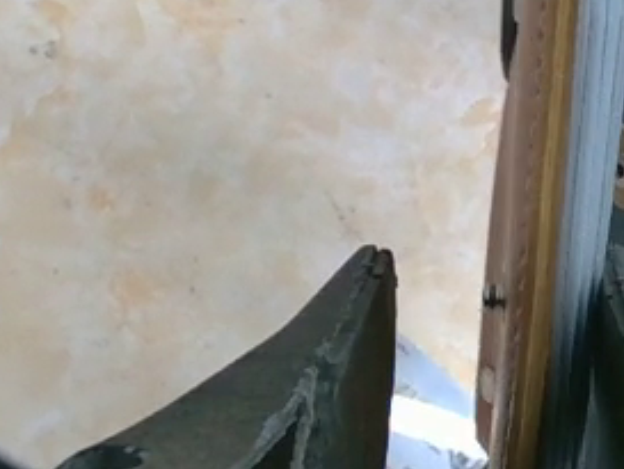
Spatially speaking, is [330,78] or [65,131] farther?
[330,78]

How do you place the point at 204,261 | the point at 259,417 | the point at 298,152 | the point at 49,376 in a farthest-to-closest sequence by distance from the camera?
the point at 298,152 > the point at 204,261 > the point at 49,376 > the point at 259,417

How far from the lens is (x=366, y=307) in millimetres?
119

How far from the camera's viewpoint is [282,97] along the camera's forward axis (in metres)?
0.543

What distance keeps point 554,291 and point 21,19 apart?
1.518ft

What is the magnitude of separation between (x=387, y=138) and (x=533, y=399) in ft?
1.412

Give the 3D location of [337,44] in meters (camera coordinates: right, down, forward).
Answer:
(0.015, -0.108, 0.564)

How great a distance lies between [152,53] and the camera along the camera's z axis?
1.765 feet

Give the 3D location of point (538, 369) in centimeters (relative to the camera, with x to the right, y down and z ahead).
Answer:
(2.8, 1.7, 12.0)

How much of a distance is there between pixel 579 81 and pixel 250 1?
464mm

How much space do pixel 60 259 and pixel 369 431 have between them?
1.271ft

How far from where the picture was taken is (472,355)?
49.8 cm

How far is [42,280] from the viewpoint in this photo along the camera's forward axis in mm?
476

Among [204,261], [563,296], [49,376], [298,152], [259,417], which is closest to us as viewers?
[259,417]

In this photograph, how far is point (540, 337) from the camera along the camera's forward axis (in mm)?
120

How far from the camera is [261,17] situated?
0.562m

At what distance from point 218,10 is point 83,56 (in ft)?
0.254

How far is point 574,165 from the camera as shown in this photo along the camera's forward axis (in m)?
0.121

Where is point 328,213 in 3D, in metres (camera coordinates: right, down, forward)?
(0.010, -0.011, 0.518)

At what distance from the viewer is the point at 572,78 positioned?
0.120 metres

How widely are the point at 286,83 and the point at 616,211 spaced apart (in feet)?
0.652

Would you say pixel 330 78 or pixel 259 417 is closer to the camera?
pixel 259 417

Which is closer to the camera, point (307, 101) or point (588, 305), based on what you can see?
point (588, 305)
